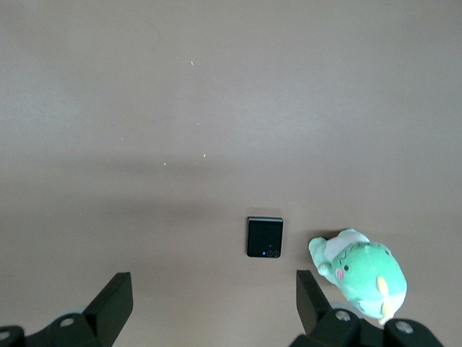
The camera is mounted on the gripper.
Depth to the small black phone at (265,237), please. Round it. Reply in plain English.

The small black phone at (265,237) sits 57 cm from the camera.

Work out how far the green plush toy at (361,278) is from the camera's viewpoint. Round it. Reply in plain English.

The camera is separated from the green plush toy at (361,278) by 41 cm.

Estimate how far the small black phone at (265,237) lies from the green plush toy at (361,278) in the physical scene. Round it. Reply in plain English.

Between the green plush toy at (361,278) and the small black phone at (265,237), the distance is 21 cm.

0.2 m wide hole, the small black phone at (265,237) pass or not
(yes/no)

yes

